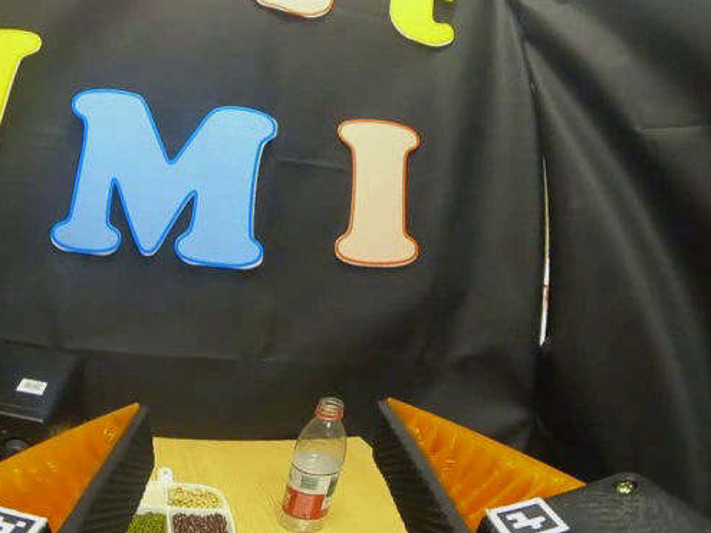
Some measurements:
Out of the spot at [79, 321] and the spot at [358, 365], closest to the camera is the spot at [79, 321].
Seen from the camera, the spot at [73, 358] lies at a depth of 0.504 meters.
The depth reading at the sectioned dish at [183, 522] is 0.433 meters.
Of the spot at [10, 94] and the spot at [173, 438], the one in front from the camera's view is the spot at [10, 94].
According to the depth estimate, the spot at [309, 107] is 0.747 meters from the camera.
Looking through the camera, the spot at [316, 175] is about 0.759 meters away.
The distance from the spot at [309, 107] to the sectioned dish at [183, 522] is 0.738 meters.
